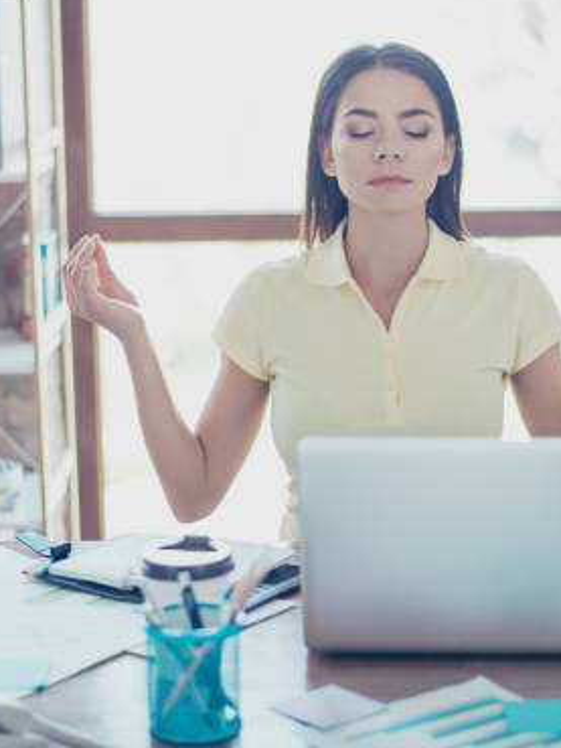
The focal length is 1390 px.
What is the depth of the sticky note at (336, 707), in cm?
126.4
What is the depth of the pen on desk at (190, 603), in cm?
123.1
